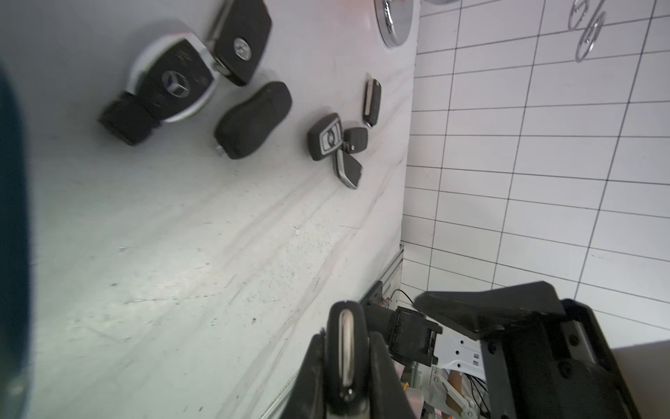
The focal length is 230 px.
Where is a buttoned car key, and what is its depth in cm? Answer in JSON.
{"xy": [324, 134], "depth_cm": 26.9}
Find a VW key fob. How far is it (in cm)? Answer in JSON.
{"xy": [243, 25], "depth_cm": 16.6}
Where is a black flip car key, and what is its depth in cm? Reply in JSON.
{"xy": [373, 90], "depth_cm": 37.8}
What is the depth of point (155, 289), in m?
0.15
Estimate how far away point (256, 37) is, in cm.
17.8
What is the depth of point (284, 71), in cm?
22.7
